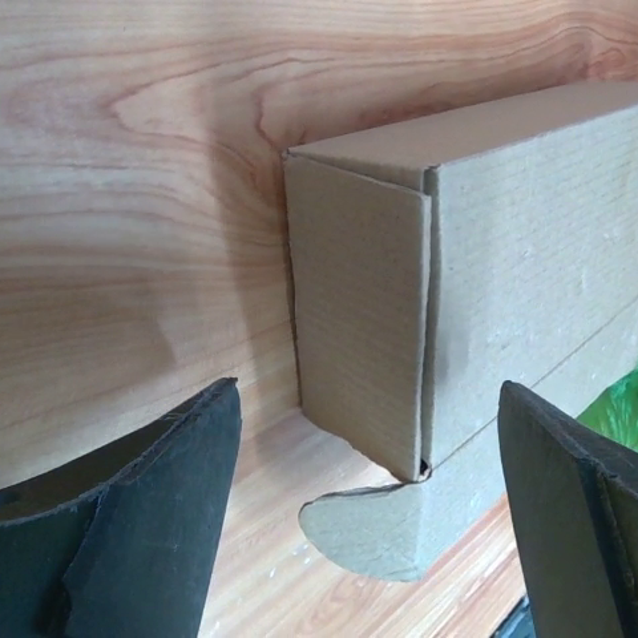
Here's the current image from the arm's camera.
To line the gripper up with the small cardboard box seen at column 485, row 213, it needs to move 30 mm right.
The forward offset of the small cardboard box from the gripper's fingertips along the tool axis is 35 mm.
